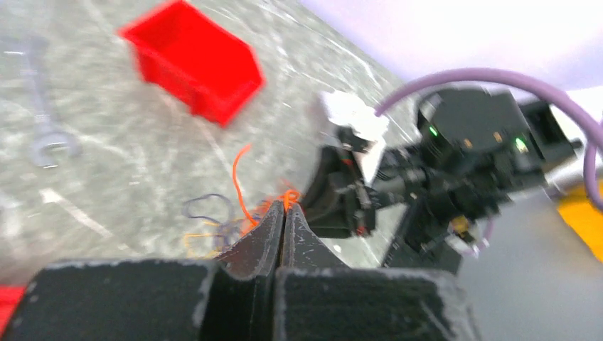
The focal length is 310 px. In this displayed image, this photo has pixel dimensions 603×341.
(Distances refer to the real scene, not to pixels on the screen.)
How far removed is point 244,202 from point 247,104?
0.177 meters

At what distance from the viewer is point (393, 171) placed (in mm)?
288

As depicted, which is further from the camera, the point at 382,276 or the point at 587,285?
the point at 587,285

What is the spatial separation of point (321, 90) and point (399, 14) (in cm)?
23.8

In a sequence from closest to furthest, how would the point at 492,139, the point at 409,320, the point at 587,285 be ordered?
the point at 409,320, the point at 492,139, the point at 587,285

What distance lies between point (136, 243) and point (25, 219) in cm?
12.4

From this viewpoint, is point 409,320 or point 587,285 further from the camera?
point 587,285

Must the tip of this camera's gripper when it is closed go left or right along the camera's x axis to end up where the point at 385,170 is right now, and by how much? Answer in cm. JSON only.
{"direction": "right", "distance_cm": 8.6}

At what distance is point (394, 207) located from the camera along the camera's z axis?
540 mm

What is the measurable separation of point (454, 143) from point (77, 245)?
0.418 m

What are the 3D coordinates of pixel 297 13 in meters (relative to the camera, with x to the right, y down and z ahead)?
(-0.007, -0.348, 0.670)

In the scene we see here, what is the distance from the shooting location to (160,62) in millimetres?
414

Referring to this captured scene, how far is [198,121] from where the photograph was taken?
0.483 m

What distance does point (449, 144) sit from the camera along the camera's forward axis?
8.93 inches

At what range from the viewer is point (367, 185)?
263 mm

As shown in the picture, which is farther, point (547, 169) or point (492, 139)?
point (547, 169)

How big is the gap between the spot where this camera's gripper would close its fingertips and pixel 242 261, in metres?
0.072

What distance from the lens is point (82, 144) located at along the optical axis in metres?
0.410

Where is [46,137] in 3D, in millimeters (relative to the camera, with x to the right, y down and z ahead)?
(-330, -46, 394)

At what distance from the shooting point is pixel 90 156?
0.408m

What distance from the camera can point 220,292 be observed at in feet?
0.126

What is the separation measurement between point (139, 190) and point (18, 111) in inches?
7.38

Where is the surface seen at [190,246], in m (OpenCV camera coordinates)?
(-0.145, 0.098, 0.404)

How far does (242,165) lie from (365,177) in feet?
0.856

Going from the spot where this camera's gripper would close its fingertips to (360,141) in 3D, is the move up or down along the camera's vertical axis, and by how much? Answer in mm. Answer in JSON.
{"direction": "up", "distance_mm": 41}

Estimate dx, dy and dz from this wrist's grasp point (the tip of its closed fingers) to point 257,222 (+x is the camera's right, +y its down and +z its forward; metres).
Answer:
(-0.057, 0.055, 0.300)

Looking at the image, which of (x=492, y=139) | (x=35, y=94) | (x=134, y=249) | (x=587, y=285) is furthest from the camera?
(x=587, y=285)
